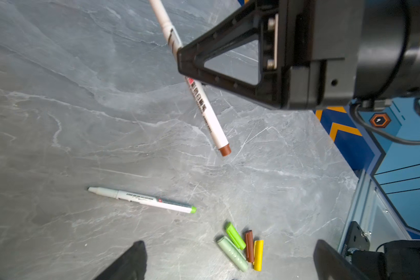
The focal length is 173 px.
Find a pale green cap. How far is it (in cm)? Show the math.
Location: (232, 254)
Edges: (220, 238), (247, 268)
Size in the image = sqrt((247 - 220)^2 + (268 - 238)^2) = 40 px
Actual size ≈ 6.3 cm
Depth = focal length * actual size / size in the image = 173 * 6.3 / 40 = 27.2 cm
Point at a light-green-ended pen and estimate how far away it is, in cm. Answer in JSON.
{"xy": [143, 199], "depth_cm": 21.8}
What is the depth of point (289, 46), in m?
0.10
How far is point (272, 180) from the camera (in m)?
0.35
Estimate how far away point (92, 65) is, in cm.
25.0
